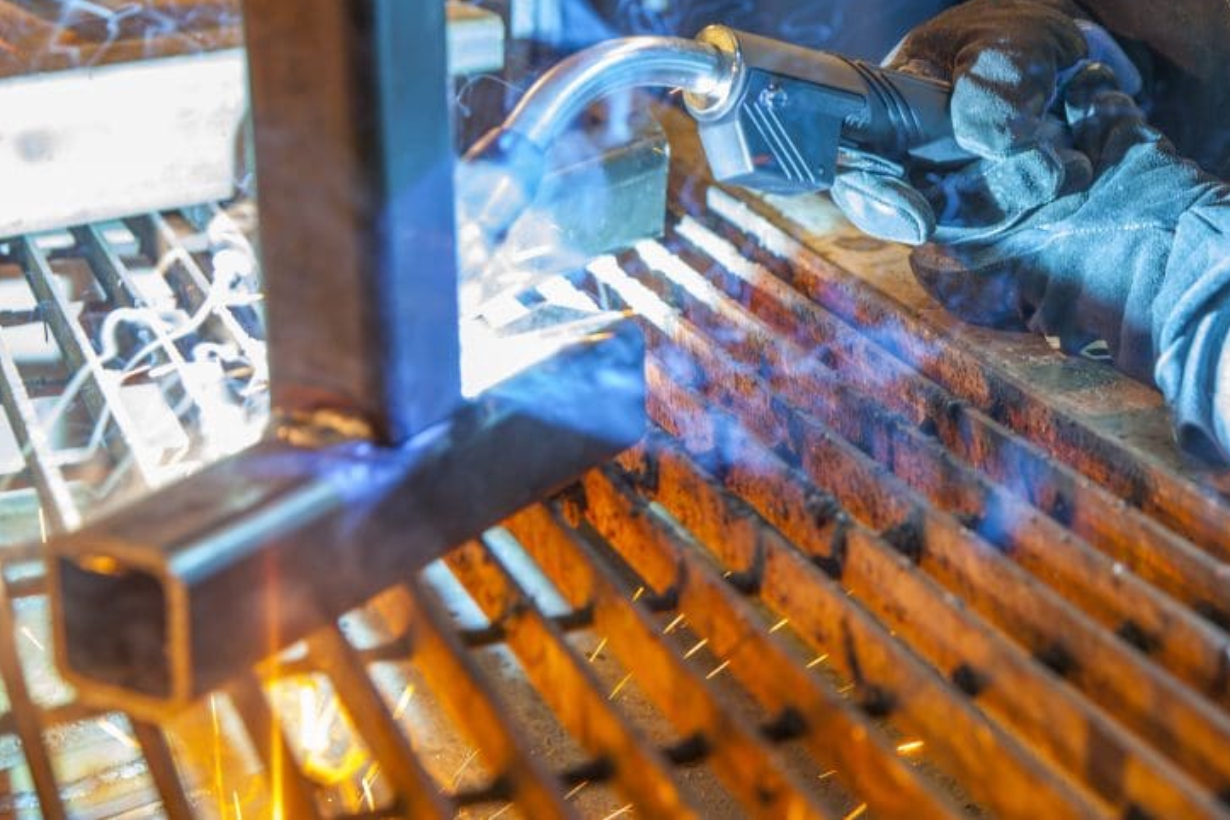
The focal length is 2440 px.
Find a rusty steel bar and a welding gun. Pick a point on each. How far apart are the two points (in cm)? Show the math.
Rusty steel bar: pixel (1188, 507), depth ≈ 91.3 cm
Welding gun: pixel (730, 109), depth ≈ 95.2 cm
Offset across the image ≈ 23.0 cm
Depth offset = 95.2 - 91.3 = 3.9 cm
Straight-line distance = sqrt(offset across the image^2 + depth offset^2) = sqrt(23.0^2 + 3.9^2) = 23.3 cm
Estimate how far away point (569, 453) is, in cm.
89.3
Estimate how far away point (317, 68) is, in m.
0.787
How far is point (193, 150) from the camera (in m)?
1.212
